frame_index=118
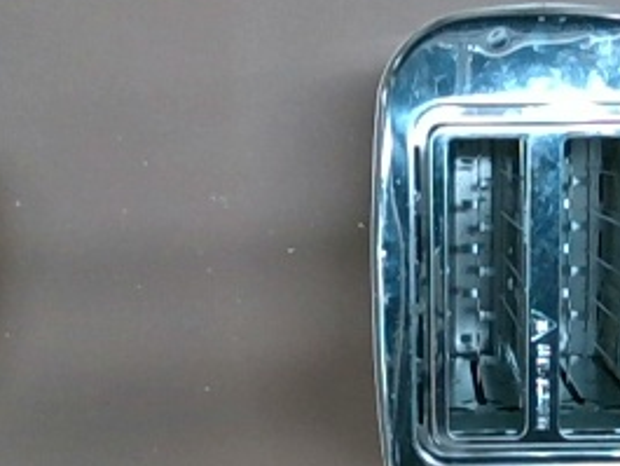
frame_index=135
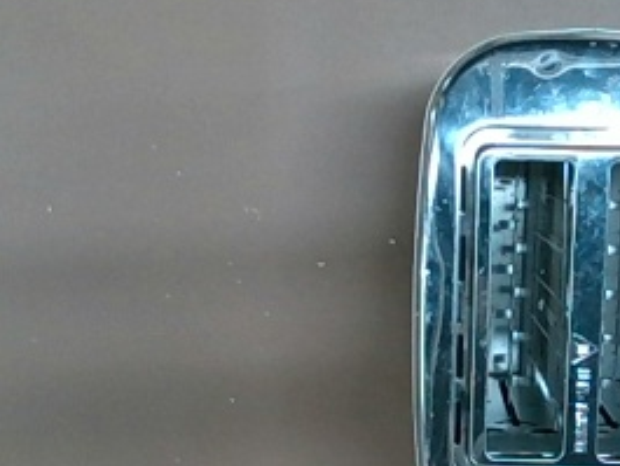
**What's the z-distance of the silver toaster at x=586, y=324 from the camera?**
0.401 m

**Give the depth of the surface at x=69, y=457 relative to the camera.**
0.627 m

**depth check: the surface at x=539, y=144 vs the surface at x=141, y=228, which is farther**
The surface at x=141, y=228

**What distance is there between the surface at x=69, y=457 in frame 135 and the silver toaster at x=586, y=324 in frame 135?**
0.381 m

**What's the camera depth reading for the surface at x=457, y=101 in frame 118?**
0.394 m

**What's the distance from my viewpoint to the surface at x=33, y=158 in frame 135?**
0.613 m

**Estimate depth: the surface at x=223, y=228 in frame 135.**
0.600 m

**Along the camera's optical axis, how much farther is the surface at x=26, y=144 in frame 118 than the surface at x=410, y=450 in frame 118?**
0.193 m

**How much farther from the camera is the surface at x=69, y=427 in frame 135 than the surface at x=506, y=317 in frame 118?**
0.122 m

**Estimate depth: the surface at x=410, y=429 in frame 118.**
0.420 m

